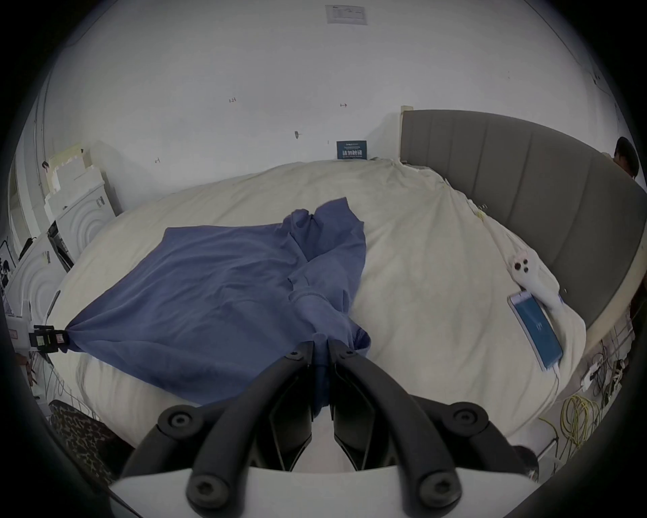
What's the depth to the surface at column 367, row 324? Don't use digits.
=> twenty-three centimetres
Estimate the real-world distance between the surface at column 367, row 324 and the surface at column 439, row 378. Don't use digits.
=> eleven centimetres
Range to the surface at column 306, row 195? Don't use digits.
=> fifty-six centimetres
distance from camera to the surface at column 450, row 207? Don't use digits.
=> forty-two centimetres
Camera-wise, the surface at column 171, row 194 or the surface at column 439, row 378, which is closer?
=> the surface at column 439, row 378
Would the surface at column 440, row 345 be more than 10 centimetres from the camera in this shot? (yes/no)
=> yes
